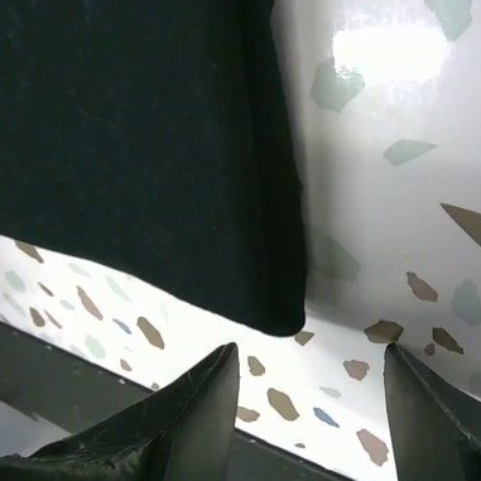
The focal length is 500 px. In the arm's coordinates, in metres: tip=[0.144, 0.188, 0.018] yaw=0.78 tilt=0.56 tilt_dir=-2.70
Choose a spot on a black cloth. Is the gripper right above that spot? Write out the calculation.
Black cloth: at (101, 121)
Going straight down, the gripper lands at: (331, 328)
Gap right in the image ≈ -0.061 m
Gap up in the image ≈ 0.060 m
Image right, in the arm's axes = (cos(yaw), sin(yaw)) = (cos(0.78), sin(0.78)) = (0.711, 0.703)
Image up, in the arm's axes = (-sin(yaw), cos(yaw)) = (-0.703, 0.711)
Move = gap right * image right + gap up * image up = -0.061 * (0.711, 0.703) + 0.060 * (-0.703, 0.711) = (-0.086, 0.000) m
Goal = tip + move = (0.144, 0.188) + (-0.086, 0.000) = (0.058, 0.188) m
Length of the move = sqrt((-0.086)^2 + 0.000^2) = 0.086 m
Lined up (within 0.02 m)? 0.086 >= 0.02, so no
